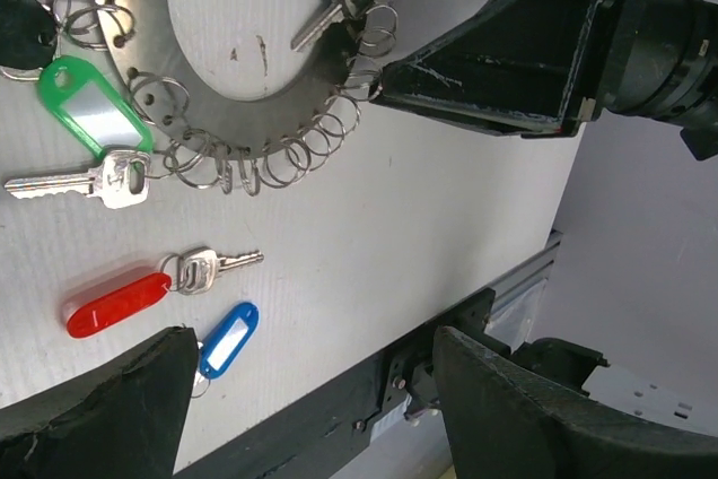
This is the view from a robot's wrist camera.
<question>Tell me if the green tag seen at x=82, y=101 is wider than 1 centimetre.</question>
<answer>Yep.</answer>
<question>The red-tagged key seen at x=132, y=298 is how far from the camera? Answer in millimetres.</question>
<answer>Around 210 millimetres.</answer>
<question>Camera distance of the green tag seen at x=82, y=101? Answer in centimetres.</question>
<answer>Around 16.5 centimetres.</answer>
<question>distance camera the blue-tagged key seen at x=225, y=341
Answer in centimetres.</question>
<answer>Around 26.2 centimetres.</answer>
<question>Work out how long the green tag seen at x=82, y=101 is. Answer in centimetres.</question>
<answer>Around 3.8 centimetres.</answer>
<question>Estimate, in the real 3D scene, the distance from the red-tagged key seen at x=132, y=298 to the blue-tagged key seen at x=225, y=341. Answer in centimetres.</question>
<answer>Around 6.6 centimetres.</answer>
